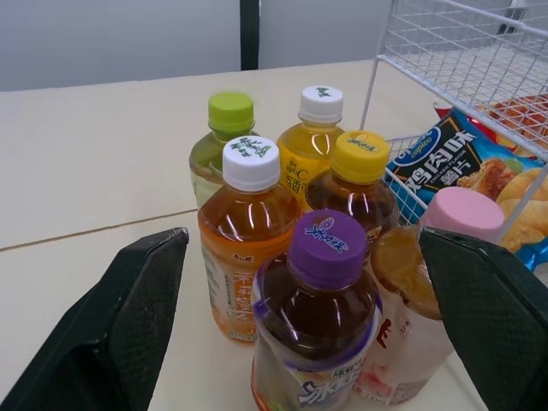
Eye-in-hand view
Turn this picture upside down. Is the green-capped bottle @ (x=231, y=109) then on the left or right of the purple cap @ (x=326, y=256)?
Right

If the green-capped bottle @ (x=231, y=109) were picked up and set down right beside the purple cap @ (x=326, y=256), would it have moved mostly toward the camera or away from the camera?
Toward the camera

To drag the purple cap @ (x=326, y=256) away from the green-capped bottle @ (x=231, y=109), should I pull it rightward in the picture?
Yes

